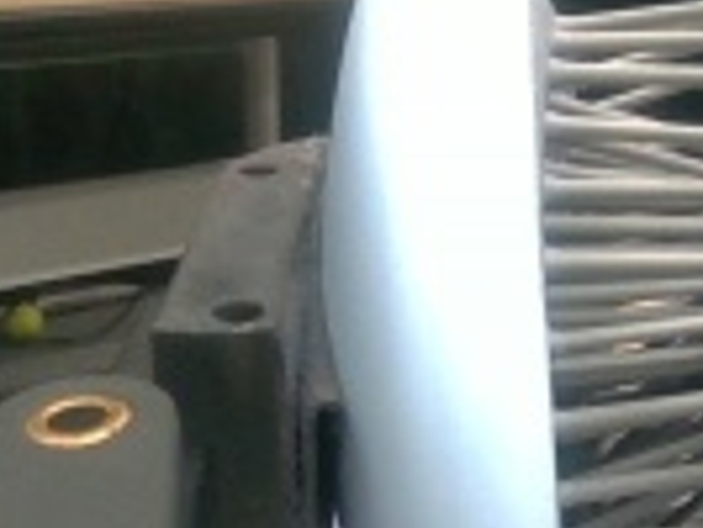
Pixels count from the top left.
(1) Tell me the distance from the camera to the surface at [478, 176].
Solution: The surface at [478, 176] sits 84 millimeters from the camera.
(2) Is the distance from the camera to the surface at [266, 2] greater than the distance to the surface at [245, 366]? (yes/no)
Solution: yes
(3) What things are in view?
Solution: A smooth white piece, many thin grey rods or bristles, a dark block with holes, a grey part with a brass-coloured ring, and a small yellow-green ball-like thing.
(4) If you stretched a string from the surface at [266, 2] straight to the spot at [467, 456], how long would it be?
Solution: distance from the surface at [266, 2] to the spot at [467, 456] is roughly 1180 millimeters
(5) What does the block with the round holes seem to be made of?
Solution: It looks like dark grey plastic or metal.
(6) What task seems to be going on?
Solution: Possibly handling a bristled object
